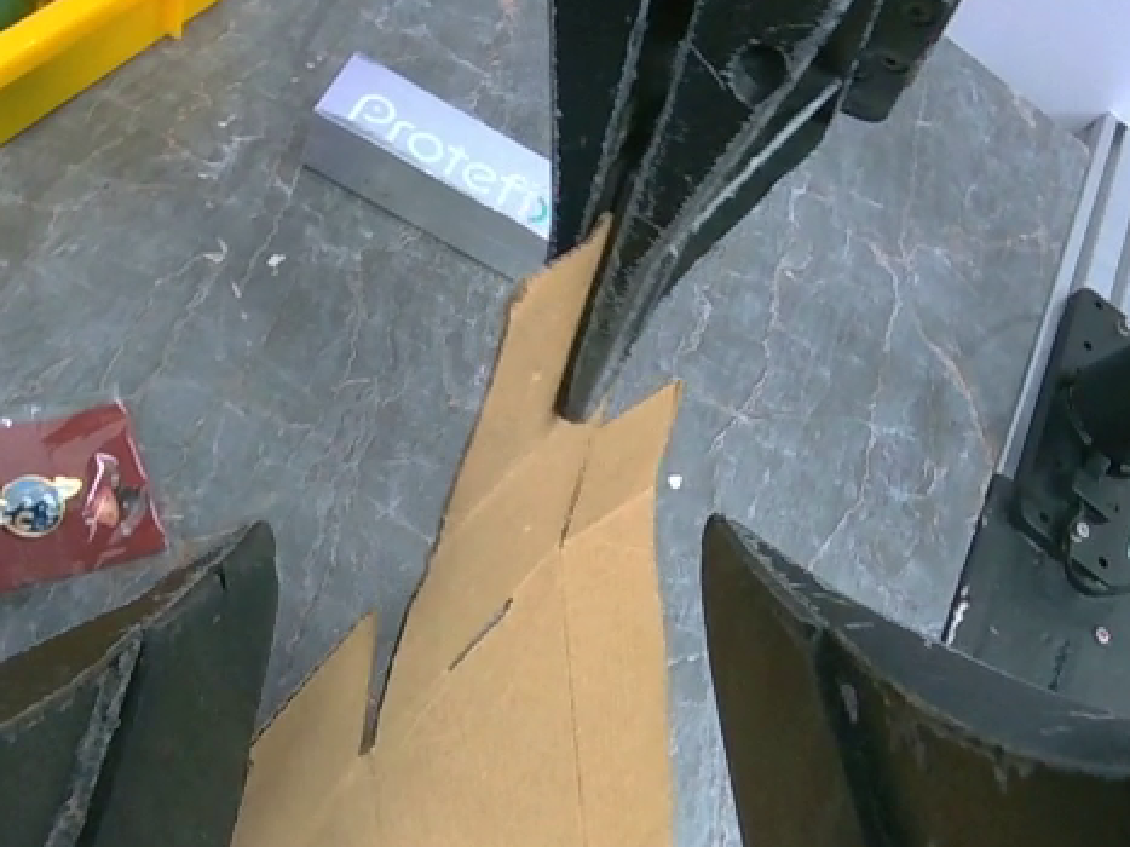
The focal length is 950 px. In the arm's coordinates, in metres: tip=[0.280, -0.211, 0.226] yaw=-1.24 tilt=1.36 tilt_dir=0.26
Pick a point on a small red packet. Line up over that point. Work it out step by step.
Small red packet: at (37, 499)
Going straight down, the gripper lands at: (309, 748)
Offset right in the image ~ -0.103 m
Offset up in the image ~ 0.077 m
Image right, in the arm's axes = (cos(yaw), sin(yaw)) = (cos(-1.24), sin(-1.24)) = (0.325, -0.946)
Image up, in the arm's axes = (-sin(yaw), cos(yaw)) = (0.946, 0.325)
Move = offset right * image right + offset up * image up = -0.103 * (0.325, -0.946) + 0.077 * (0.946, 0.325) = (0.039, 0.122) m
New position = tip + move = (0.280, -0.211) + (0.039, 0.122) = (0.319, -0.089) m
Length of the move = sqrt(0.039**2 + 0.122**2) = 0.128 m
Already lined up (within 0.02 m)? 0.128 >= 0.02, so no
